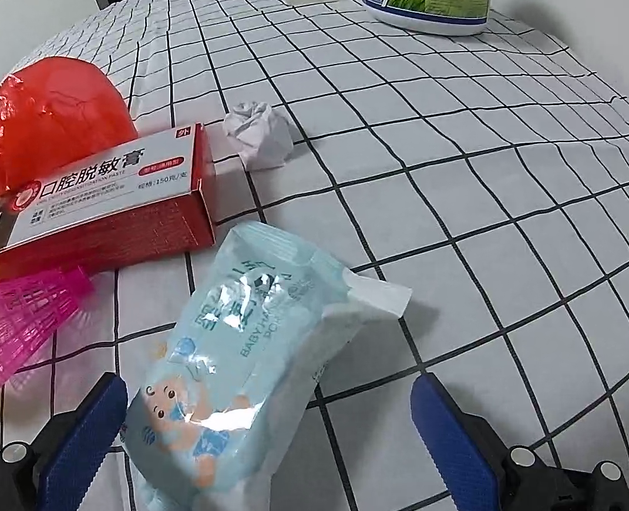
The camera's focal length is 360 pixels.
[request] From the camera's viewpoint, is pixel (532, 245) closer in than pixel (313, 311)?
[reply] no
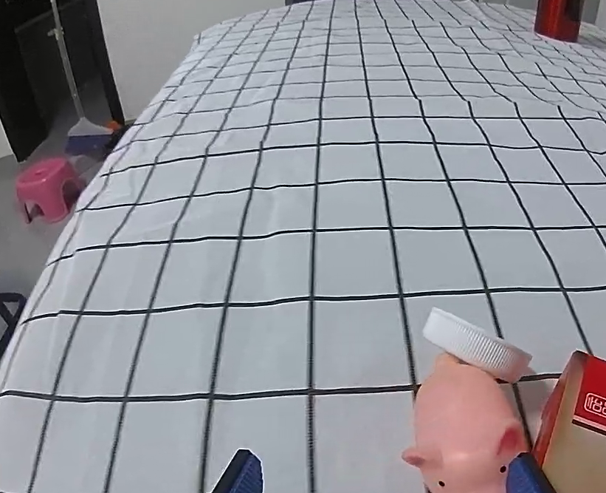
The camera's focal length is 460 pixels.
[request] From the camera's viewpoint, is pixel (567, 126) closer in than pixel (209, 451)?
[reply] no
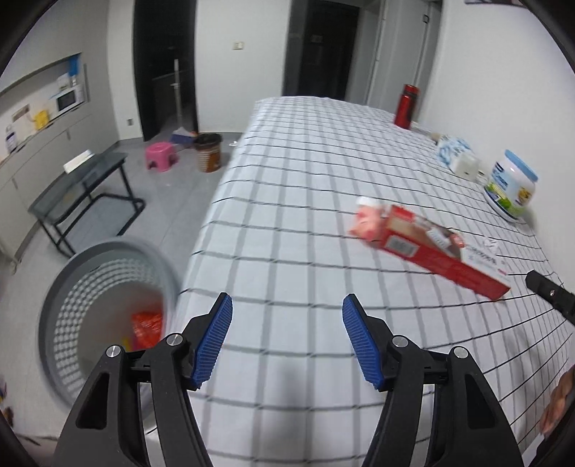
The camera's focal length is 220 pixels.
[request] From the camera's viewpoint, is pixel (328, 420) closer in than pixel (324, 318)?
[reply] yes
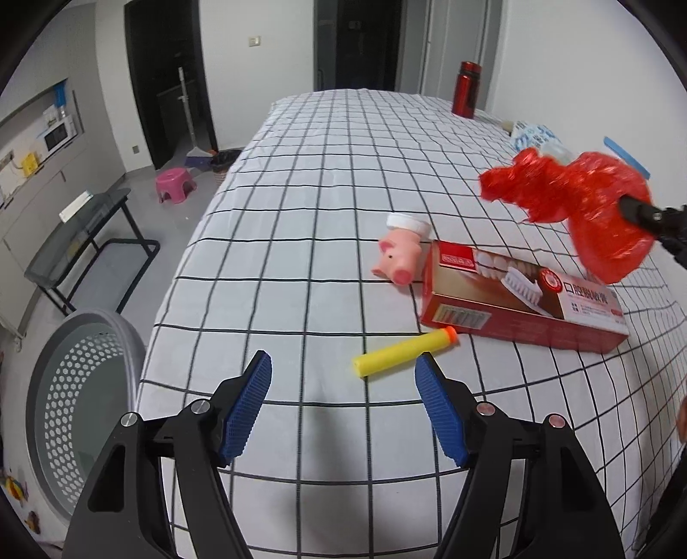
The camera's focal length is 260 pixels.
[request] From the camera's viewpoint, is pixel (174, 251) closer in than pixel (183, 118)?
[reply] yes
